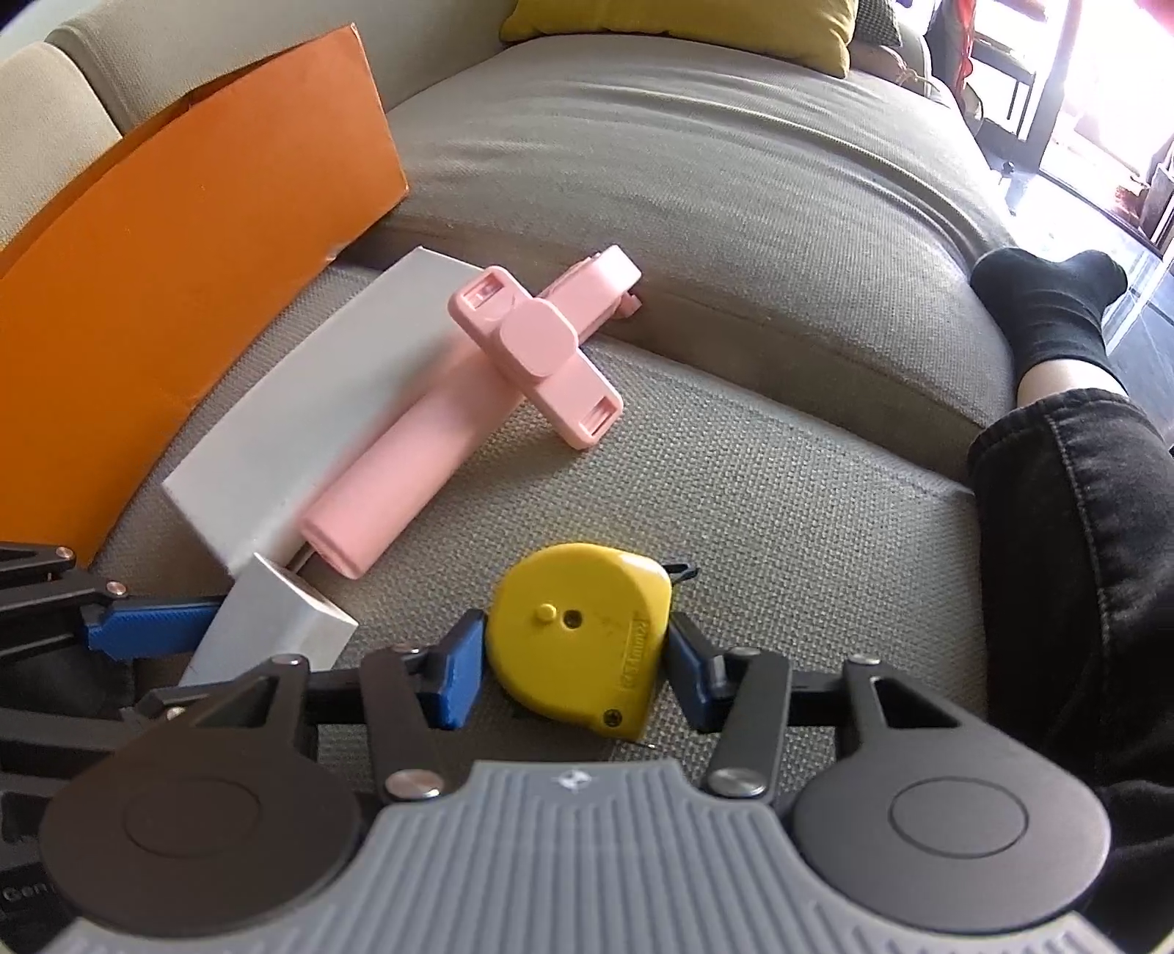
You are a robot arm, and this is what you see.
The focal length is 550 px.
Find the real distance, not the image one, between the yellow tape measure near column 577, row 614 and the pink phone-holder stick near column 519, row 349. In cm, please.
roughly 9.3 cm

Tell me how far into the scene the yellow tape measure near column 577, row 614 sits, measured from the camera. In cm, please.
roughly 11.9 cm

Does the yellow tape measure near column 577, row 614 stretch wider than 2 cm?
yes

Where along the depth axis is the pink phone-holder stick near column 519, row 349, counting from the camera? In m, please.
roughly 0.173 m

